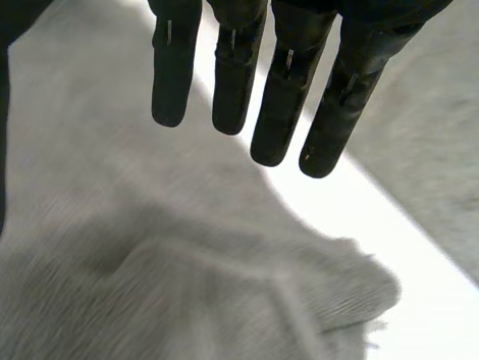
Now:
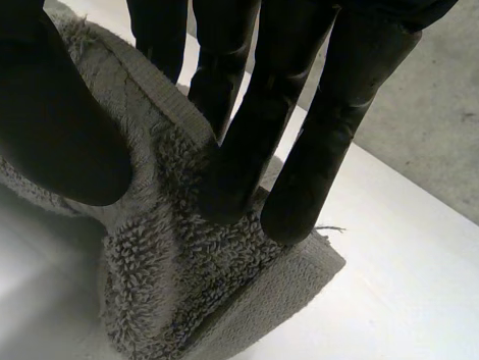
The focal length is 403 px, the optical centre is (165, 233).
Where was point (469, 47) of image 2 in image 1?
out of view
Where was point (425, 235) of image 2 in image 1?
out of view
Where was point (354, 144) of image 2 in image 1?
out of view
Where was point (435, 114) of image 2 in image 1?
out of view
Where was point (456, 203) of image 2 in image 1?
out of view
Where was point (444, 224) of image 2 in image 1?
out of view
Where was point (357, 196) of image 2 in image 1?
out of view
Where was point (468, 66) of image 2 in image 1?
out of view
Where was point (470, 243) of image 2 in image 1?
out of view
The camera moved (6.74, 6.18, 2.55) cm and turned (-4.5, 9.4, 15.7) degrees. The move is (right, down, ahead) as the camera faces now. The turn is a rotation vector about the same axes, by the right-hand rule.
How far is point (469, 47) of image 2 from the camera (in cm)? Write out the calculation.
In image 1: out of view, so can't triangulate
Depth by eye ~ 49.8 cm
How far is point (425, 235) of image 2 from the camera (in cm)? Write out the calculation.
In image 1: out of view, so can't triangulate
Depth by eye ~ 48.2 cm
